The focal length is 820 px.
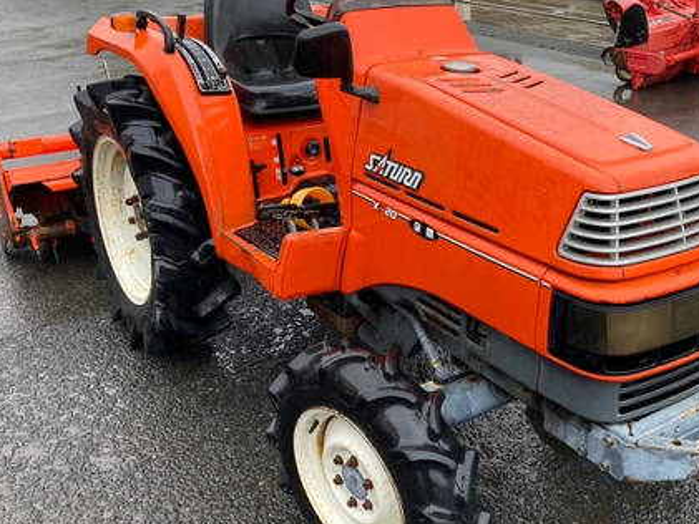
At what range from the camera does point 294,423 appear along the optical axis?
2.48m

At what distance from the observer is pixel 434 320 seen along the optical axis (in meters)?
2.49

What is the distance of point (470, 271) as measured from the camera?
2.24 m

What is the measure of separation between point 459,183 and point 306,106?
129 cm

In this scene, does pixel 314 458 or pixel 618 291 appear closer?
pixel 618 291

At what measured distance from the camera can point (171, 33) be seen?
335 centimetres

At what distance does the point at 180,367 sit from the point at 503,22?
338 inches

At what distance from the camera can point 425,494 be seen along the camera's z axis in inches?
82.2

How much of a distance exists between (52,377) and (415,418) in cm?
200

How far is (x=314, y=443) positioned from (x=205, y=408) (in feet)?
3.01

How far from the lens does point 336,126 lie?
266 cm

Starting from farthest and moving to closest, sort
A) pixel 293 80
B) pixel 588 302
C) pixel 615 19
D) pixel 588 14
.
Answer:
pixel 588 14
pixel 615 19
pixel 293 80
pixel 588 302

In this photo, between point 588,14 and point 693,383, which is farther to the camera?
point 588,14

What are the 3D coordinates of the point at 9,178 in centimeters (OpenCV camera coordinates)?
(-174, -43, 435)

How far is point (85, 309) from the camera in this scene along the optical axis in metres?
4.13

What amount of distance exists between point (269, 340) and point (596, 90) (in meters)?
5.03

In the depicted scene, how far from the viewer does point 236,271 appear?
438 cm

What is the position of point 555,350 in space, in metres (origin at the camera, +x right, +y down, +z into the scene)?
(0.53, 0.23, 2.09)

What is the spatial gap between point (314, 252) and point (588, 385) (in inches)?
38.1

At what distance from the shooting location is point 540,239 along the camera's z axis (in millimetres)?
2082

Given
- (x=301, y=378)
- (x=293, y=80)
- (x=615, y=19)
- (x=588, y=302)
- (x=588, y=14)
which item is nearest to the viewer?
(x=588, y=302)

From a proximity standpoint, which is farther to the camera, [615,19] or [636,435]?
[615,19]

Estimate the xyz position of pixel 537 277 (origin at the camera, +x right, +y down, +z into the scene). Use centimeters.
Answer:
(48, 4, 208)
